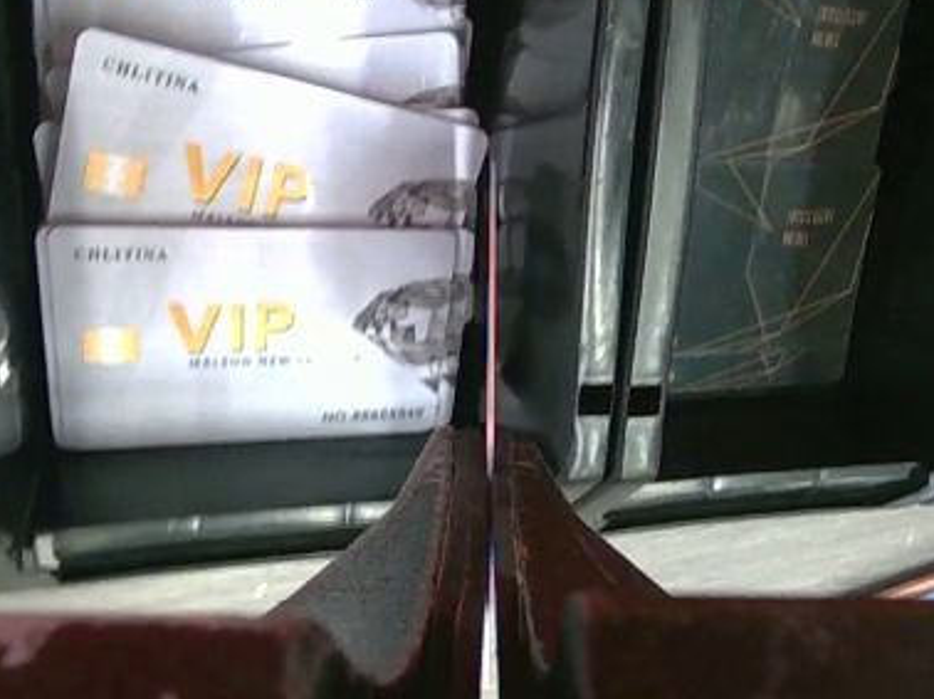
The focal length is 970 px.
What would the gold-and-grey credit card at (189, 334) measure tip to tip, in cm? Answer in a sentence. In real life, the gold-and-grey credit card at (189, 334) is about 9.0 cm long.
